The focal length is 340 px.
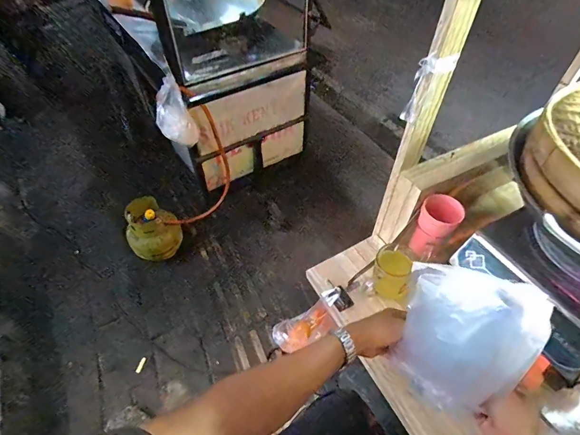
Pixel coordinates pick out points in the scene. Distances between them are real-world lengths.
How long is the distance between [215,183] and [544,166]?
4.175ft

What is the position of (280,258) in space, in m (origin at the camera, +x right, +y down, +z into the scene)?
(-0.050, 0.208, 1.737)

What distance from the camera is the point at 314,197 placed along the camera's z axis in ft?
5.958

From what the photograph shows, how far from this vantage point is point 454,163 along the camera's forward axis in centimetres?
68.2

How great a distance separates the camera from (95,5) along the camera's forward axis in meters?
1.772

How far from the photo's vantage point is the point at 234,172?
1546mm

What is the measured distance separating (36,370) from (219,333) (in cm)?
81.9

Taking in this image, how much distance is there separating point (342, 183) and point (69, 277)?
1465 mm

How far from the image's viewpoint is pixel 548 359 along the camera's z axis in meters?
0.585

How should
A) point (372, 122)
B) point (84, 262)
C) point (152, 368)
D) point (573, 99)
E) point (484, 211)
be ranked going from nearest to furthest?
point (573, 99), point (484, 211), point (152, 368), point (84, 262), point (372, 122)

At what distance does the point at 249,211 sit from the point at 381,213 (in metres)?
1.051

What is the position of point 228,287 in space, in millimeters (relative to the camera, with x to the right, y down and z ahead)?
(-309, 349, 1704)

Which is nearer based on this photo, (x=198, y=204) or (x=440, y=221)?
(x=440, y=221)

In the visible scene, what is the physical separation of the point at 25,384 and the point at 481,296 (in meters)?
1.776

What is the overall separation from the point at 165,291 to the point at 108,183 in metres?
0.572

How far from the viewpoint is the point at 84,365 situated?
1.434 m

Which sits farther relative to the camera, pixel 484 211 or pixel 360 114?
pixel 360 114

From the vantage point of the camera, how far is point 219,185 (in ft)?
5.179

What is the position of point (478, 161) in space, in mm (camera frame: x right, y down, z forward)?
(379, -113, 682)

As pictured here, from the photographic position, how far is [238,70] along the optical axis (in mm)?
1216

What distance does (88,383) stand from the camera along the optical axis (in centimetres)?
145.7

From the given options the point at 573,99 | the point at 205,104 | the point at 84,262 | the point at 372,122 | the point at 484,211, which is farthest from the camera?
the point at 372,122

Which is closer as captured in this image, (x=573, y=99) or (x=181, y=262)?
(x=573, y=99)
